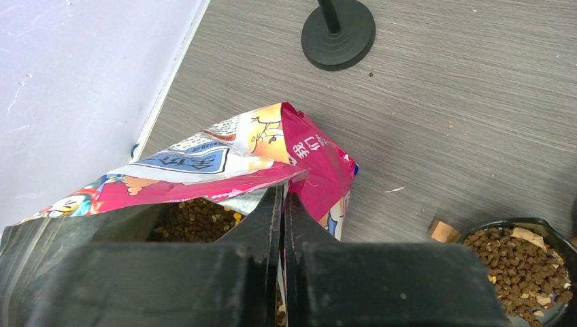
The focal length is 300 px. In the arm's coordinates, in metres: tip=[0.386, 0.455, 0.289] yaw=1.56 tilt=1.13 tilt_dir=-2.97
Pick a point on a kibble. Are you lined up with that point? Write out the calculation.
Kibble: pixel (527, 272)
Going straight down, the gripper lands at: (358, 216)
Gap right in the picture ≈ 0.172 m
Gap up in the picture ≈ -0.059 m
Picture right, in the arm's axes = (cos(yaw), sin(yaw)) = (cos(1.56), sin(1.56)) = (0.011, 1.000)
Picture up, in the arm's axes = (-sin(yaw), cos(yaw)) = (-1.000, 0.011)
Move = gap right · picture right + gap up · picture up = 0.172 · (0.011, 1.000) + (-0.059) · (-1.000, 0.011) = (0.061, 0.171) m
Target = tip + move = (0.386, 0.455) + (0.061, 0.171) = (0.447, 0.626) m
Distance to move = √(0.061² + 0.171²) = 0.182 m
Lined up (within 0.02 m)? 0.182 ≥ 0.02, so no
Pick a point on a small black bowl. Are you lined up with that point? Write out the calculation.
Small black bowl: pixel (563, 248)
Going straight down, the gripper lands at: (358, 216)
Gap right in the picture ≈ 0.200 m
Gap up in the picture ≈ -0.034 m
Picture right, in the arm's axes = (cos(yaw), sin(yaw)) = (cos(1.56), sin(1.56)) = (0.011, 1.000)
Picture up, in the arm's axes = (-sin(yaw), cos(yaw)) = (-1.000, 0.011)
Move = gap right · picture right + gap up · picture up = 0.200 · (0.011, 1.000) + (-0.034) · (-1.000, 0.011) = (0.036, 0.200) m
Target = tip + move = (0.386, 0.455) + (0.036, 0.200) = (0.422, 0.655) m
Distance to move = √(0.036² + 0.200²) = 0.203 m
Lined up (within 0.02 m)? 0.203 ≥ 0.02, so no
